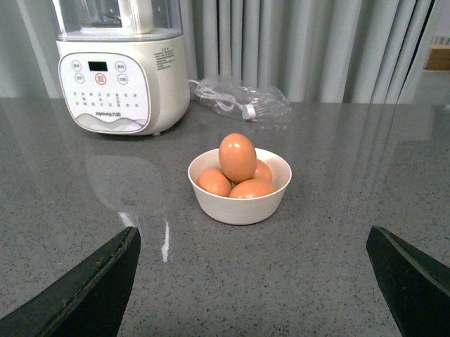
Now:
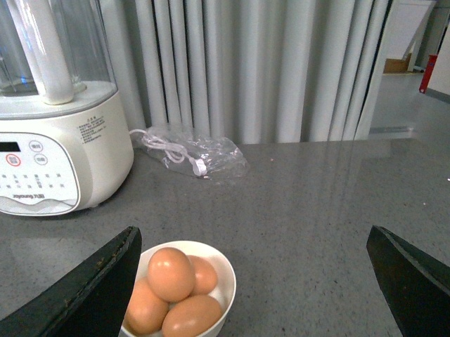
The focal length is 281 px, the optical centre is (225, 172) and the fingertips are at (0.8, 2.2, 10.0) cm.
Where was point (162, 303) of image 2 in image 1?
[228, 182]
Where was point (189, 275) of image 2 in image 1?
[253, 160]
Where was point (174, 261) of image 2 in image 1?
[242, 144]
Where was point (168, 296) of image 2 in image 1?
[234, 175]
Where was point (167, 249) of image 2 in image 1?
[237, 135]
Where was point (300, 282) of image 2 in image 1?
[344, 191]
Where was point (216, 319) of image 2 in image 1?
[274, 191]
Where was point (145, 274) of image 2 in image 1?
[213, 163]
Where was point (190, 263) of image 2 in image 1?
[254, 152]
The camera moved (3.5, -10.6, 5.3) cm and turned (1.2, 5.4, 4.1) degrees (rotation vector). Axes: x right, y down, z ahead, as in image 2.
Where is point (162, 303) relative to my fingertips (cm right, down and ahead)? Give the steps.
In image 1: (228, 182)
Lens distortion: small
Corrected for the turn = (228, 182) rotated by (-1.2, -5.4, -4.1) degrees = (202, 189)
Shift in y = 189 − 303 = -114 px
Pixels from centre = 189 − 172 = 17 px
Depth = (focal length × move down − pixels from centre × move ahead) ÷ shift = (281 × (-10.6) − 17 × 5.3) ÷ (-114) = (-2978.6 − 90.1) ÷ (-114) = -3068.7 ÷ (-114) = 26.9 cm
Right of the camera ≈ -6.1 cm
Down from the camera ≈ 12.7 cm
Offset = (right, down, depth) − fingertips = (-6.1, 12.7, 26.9) − (0.8, 2.2, 10.0) = (-6.9, 10.5, 16.9) cm
If I closed now, would that point be between the fingertips? no
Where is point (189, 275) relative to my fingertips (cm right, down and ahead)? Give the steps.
In image 1: (253, 160)
Lens distortion: small
Corrected for the turn = (253, 160) rotated by (-1.2, -5.4, -4.1) degrees = (226, 165)
Shift in y = 165 − 275 = -110 px
Pixels from centre = 165 − 172 = -7 px
Depth = (focal length × move down − pixels from centre × move ahead) ÷ shift = (281 × (-10.6) − (-7) × 5.3) ÷ (-110) = (-2978.6 − (-37.1)) ÷ (-110) = -2941.5 ÷ (-110) = 26.7 cm
Right of the camera = (x − centre x) × depth ÷ focal length = (189 − 225) × 26.7 ÷ 281 = -3.4 cm
Down from the camera = (y − centre y) × depth ÷ focal length = (275 − 172) × 26.7 ÷ 281 = 9.8 cm
Offset = (right, down, depth) − fingertips = (-3.4, 9.8, 26.7) − (0.8, 2.2, 10.0) = (-4.2, 7.6, 16.7) cm
If I closed now, would that point be between the fingertips? no
